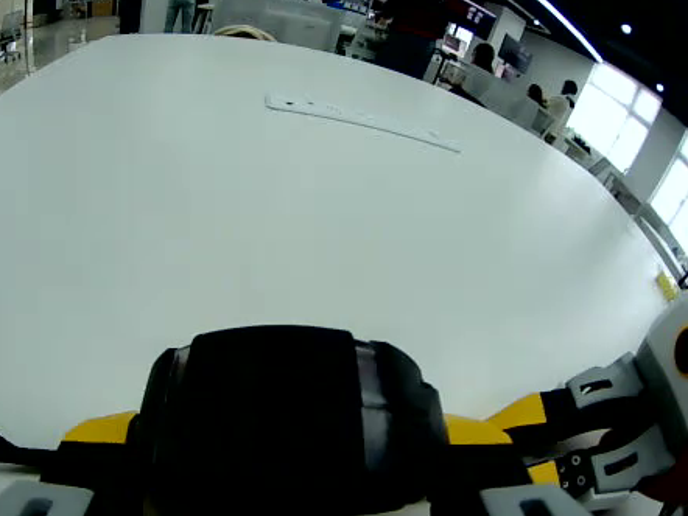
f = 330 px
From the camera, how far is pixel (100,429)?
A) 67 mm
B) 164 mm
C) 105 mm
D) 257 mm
A
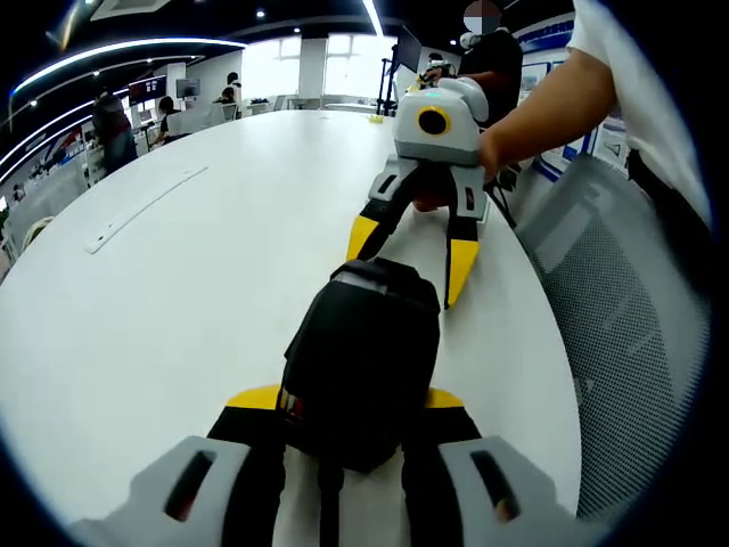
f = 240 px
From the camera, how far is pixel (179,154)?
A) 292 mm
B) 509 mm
B
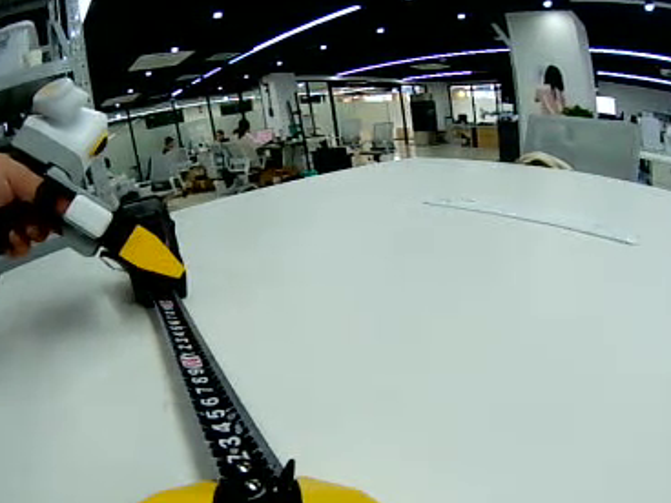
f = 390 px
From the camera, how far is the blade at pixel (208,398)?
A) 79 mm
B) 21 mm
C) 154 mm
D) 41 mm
C
